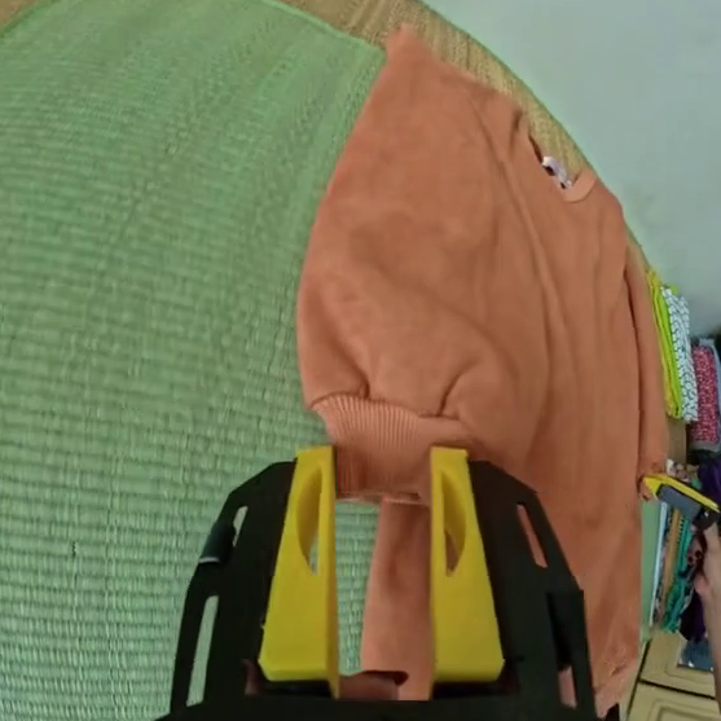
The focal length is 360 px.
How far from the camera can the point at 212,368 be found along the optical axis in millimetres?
182

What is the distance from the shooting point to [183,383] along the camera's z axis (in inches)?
6.78

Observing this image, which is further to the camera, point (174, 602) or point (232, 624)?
point (174, 602)

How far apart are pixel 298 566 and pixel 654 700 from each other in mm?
2058

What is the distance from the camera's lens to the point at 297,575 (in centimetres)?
7.0

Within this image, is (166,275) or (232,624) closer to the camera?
(232,624)

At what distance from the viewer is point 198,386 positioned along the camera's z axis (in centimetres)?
17.6

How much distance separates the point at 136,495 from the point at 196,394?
5.7 cm

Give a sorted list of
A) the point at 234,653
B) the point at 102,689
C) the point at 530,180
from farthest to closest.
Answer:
the point at 530,180, the point at 102,689, the point at 234,653

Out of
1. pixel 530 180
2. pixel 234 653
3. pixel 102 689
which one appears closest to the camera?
pixel 234 653

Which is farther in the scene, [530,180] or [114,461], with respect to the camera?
[530,180]

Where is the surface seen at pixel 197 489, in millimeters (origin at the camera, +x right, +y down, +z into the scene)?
(-82, 59, 162)

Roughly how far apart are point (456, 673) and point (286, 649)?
0.110 ft

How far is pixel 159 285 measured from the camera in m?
0.177

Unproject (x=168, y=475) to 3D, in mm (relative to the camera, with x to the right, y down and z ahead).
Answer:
(-94, 50, 157)

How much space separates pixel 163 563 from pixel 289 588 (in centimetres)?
12.0

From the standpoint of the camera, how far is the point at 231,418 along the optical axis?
18.1 cm

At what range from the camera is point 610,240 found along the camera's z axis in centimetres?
48.9

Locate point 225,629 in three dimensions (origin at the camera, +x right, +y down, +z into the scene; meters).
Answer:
(-0.029, 0.052, 0.057)

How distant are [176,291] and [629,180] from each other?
92.1 centimetres

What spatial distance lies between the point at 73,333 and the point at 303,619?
0.558 feet

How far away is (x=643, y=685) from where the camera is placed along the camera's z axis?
2.767 ft

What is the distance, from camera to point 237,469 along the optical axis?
176 millimetres
